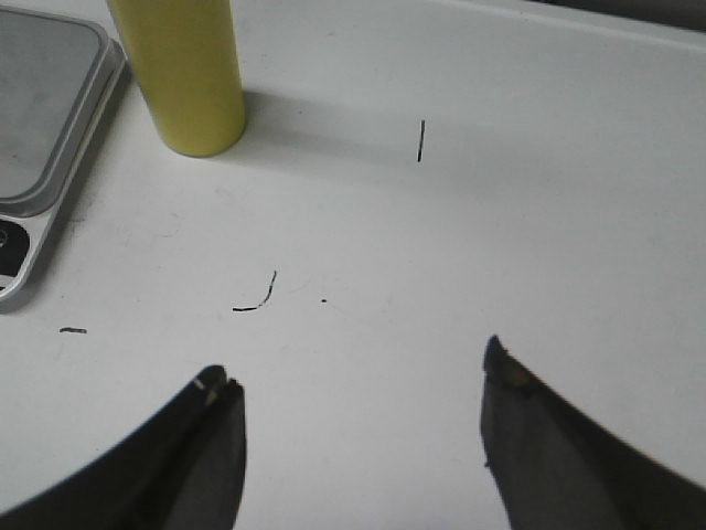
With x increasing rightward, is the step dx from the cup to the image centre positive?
yes
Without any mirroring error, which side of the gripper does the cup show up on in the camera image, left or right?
left
